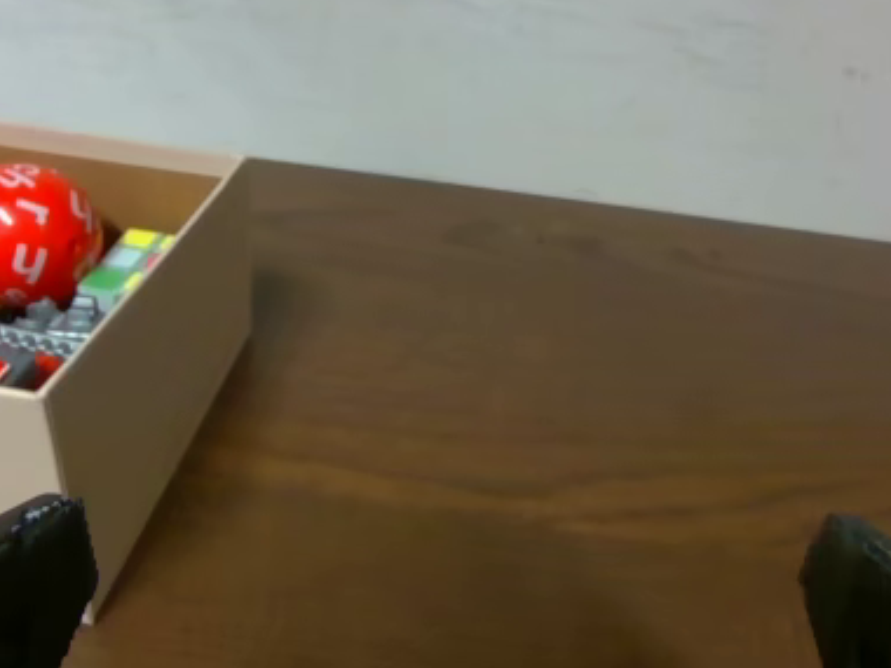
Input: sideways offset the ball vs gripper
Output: Left: 0.175 m.
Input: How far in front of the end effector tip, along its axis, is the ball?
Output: Roughly 0.222 m.
